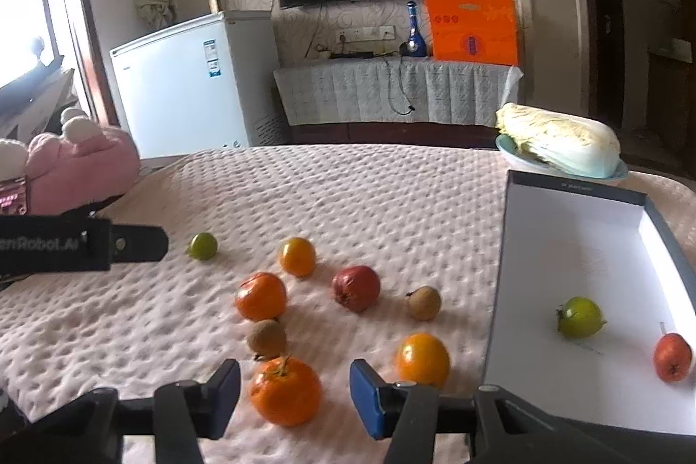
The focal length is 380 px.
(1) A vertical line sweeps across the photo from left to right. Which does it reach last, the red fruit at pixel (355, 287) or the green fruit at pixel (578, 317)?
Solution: the green fruit
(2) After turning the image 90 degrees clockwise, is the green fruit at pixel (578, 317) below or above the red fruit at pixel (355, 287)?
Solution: below
